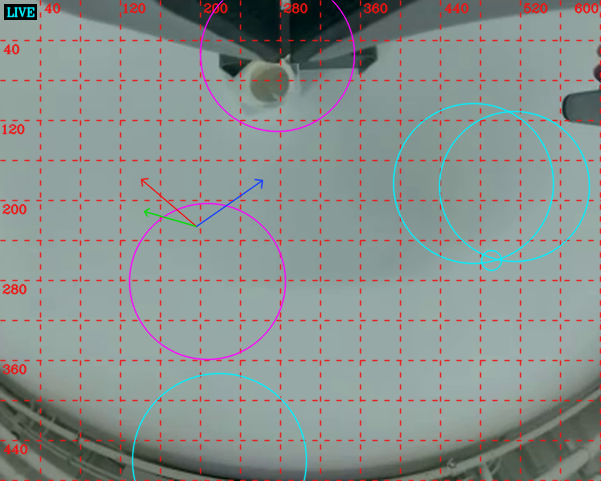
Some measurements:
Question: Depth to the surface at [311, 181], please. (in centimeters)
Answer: 32.6 centimetres

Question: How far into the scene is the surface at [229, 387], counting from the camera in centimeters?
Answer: 57.2 centimetres

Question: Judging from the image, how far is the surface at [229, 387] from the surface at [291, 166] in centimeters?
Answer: 55.0 centimetres

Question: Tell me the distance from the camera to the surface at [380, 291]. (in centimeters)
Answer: 42.1 centimetres

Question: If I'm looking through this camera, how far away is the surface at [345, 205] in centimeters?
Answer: 34.4 centimetres

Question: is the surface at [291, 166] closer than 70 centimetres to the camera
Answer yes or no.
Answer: Yes

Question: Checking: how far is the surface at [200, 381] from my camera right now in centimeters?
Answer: 56.6 centimetres

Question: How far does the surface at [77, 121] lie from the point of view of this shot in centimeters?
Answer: 27.6 centimetres

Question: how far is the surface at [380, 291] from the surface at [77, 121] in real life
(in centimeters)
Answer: 58.3 centimetres

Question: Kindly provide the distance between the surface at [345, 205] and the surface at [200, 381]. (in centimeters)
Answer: 54.8 centimetres

